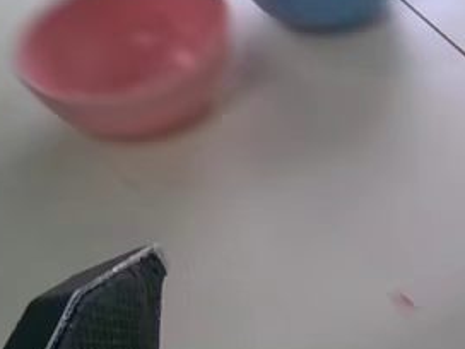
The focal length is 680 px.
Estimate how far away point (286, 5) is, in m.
0.437
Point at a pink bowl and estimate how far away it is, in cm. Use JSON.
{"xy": [123, 59], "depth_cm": 44.7}
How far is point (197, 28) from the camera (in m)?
0.449
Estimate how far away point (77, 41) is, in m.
0.439
